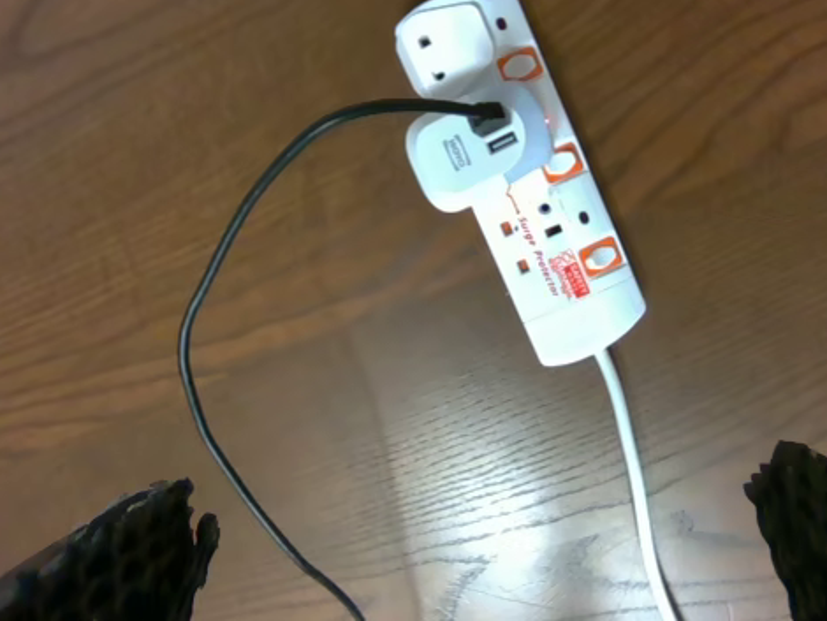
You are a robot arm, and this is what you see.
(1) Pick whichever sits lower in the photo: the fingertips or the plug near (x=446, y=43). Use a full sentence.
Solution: In the photo, the fingertips appear lower than the plug near (x=446, y=43).
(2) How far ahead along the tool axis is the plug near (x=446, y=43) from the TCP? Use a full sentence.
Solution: Along the gripper's pointing direction, the plug near (x=446, y=43) lies ahead of the fingertips by 9.9 in.
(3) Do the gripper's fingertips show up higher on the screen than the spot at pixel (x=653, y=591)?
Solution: Yep.
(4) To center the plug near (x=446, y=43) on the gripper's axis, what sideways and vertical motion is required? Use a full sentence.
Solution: In gripper coordinates, pointing the fingers straight at the plug near (x=446, y=43) calls for a shift of 0.2 in to the left and 2.8 in up.
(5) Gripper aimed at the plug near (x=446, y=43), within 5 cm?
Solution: nope
